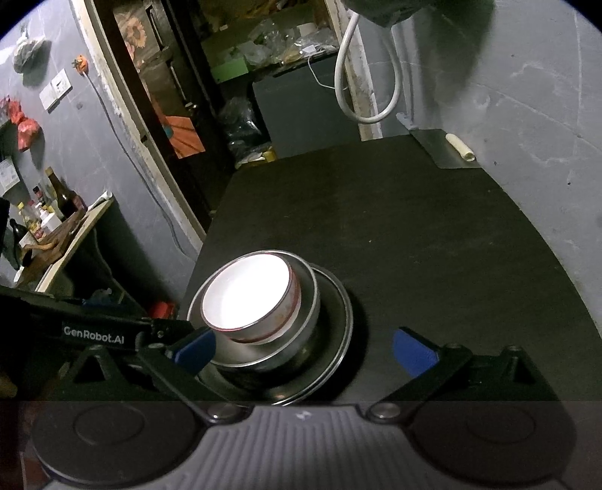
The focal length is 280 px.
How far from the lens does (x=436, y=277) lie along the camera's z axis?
0.886 ft

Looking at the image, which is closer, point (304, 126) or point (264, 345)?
point (264, 345)

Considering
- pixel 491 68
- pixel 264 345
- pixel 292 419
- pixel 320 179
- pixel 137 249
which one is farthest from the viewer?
pixel 137 249

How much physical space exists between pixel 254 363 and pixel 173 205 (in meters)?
0.916

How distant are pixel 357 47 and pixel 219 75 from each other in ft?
4.524

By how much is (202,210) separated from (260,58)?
47.35 inches

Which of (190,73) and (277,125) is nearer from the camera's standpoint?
(277,125)

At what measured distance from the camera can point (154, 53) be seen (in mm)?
1078

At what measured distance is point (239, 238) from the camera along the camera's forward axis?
1.366 feet

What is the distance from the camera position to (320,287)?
0.266 m

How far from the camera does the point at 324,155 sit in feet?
1.776

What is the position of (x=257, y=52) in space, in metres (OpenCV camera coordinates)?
(-0.324, -1.398, 1.470)

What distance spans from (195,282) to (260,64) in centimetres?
176.8

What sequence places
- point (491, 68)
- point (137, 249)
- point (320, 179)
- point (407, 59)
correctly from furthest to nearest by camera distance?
point (137, 249)
point (407, 59)
point (320, 179)
point (491, 68)

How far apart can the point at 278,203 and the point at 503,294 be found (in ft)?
1.171

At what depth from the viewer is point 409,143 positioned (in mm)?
495

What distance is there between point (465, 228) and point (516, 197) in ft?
0.373

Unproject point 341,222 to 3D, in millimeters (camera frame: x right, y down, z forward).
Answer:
(49, -53, 377)

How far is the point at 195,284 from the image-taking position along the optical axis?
14.52 inches

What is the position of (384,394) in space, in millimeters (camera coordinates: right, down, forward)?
(65, 110, 205)

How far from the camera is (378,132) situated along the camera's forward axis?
2.507 feet

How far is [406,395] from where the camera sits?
0.062 m

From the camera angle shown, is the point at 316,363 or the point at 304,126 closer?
the point at 316,363
